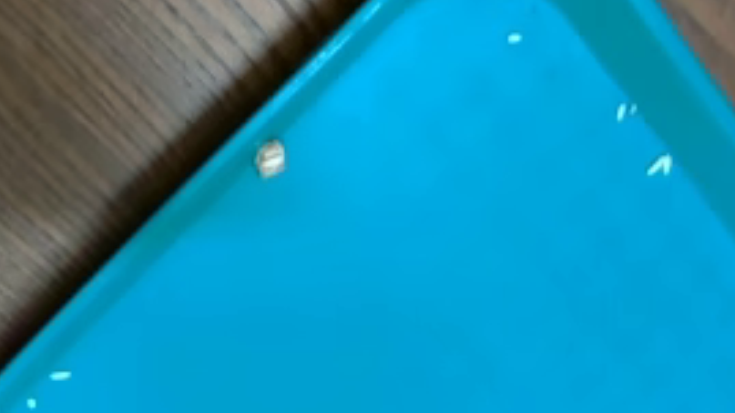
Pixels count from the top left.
Work out how far the spot at pixel (725, 154) is from the spot at pixel (422, 77).
a: 95 millimeters
b: 47 millimeters
Answer: a
Which one is closer to the lens, the spot at pixel (200, 233) or the spot at pixel (725, 154), in this image?
a: the spot at pixel (200, 233)
b: the spot at pixel (725, 154)
Answer: a
Quick one: depth of the spot at pixel (586, 192)?
a: 170 millimeters
b: 282 millimeters
Answer: b
